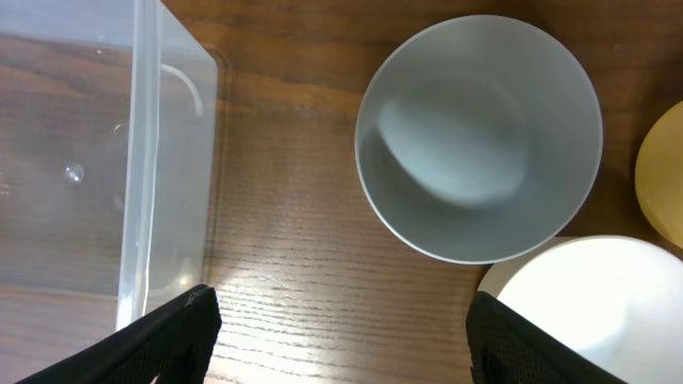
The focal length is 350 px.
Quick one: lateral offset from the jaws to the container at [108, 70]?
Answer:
Left 14.3cm
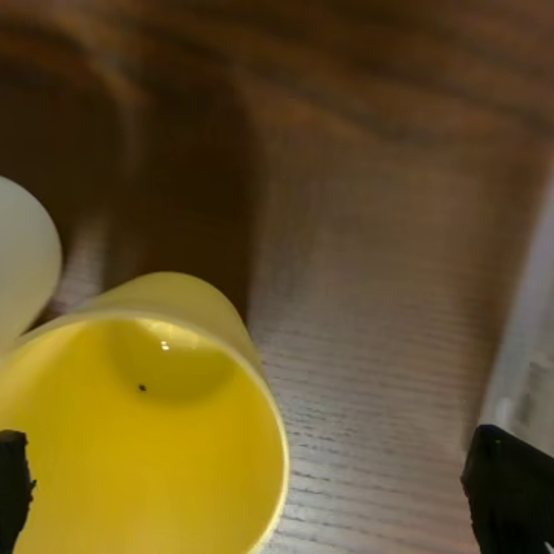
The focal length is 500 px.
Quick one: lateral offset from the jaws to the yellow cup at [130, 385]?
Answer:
Left 4.1cm
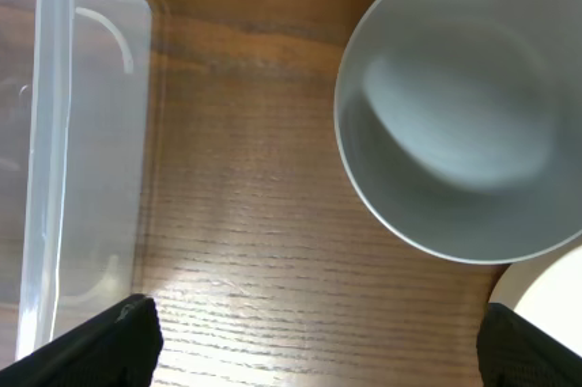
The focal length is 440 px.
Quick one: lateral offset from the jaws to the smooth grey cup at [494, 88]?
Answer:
Right 8.6cm
